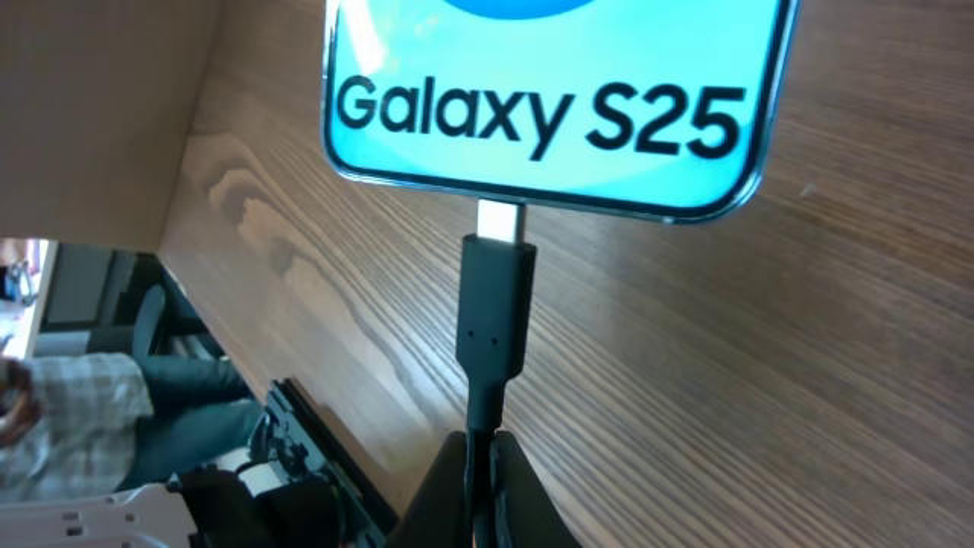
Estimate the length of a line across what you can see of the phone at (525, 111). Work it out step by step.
Actual size ≈ 7.0 cm
Endpoints: (323, 111), (775, 111)
Apparent size = 775 - 323 = 452 px
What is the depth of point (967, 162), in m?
0.218
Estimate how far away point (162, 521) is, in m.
0.305
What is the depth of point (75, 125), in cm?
61.7
